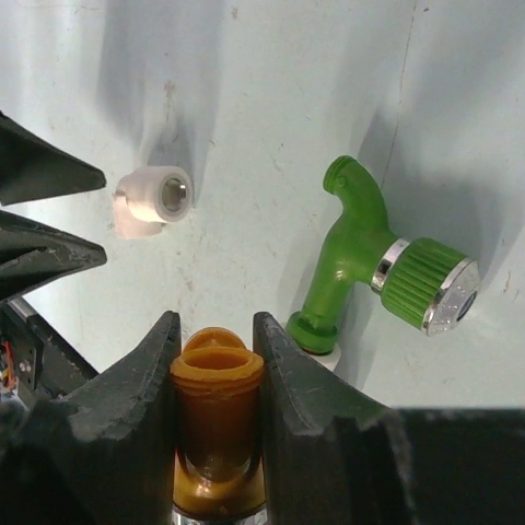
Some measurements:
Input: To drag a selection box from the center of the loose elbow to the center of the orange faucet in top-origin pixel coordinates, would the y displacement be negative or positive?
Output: positive
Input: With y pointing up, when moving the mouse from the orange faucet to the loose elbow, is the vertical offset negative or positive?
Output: positive
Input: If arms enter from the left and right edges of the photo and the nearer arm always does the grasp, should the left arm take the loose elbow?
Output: yes
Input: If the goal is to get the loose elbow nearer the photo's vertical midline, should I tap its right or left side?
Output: left
